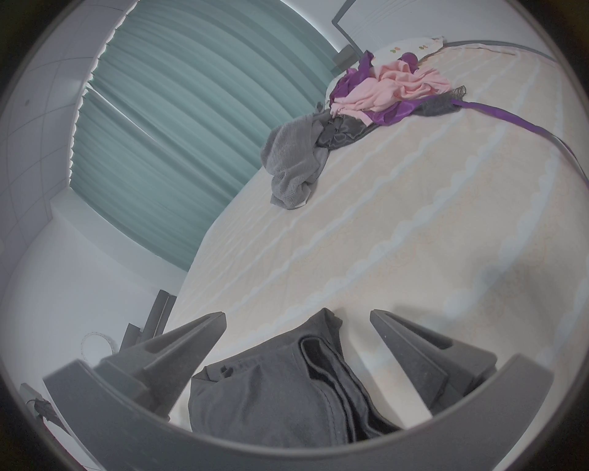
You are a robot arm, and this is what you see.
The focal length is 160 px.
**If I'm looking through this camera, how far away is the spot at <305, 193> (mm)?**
Roughly 298mm

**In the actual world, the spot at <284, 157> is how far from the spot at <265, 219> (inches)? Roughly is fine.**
Roughly 7in

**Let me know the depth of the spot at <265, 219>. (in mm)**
Roughly 404mm

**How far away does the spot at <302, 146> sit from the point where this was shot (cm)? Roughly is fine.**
Roughly 32cm

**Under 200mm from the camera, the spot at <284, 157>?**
No

